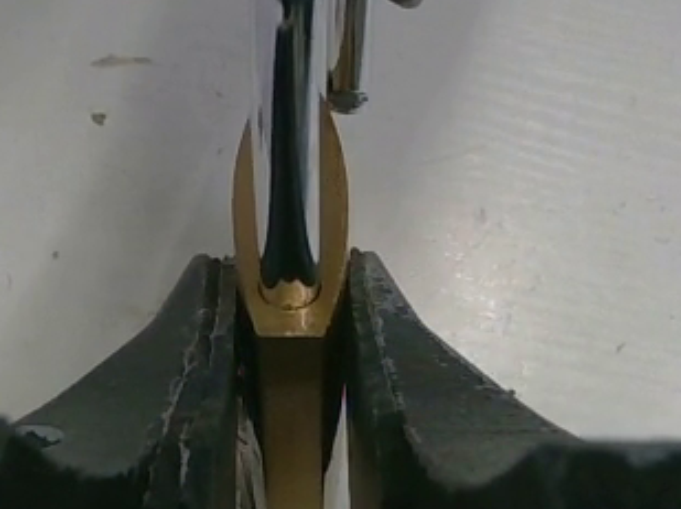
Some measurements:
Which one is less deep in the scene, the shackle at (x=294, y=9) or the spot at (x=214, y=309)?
The shackle at (x=294, y=9), it seems.
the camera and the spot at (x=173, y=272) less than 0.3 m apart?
Yes
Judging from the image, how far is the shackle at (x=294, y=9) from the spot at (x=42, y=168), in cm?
Just about 12.8 cm.
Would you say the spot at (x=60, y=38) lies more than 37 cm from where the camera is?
No
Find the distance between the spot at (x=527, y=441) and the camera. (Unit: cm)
Around 7.4 cm.
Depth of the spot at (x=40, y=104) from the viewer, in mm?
It's roughly 209 mm from the lens.
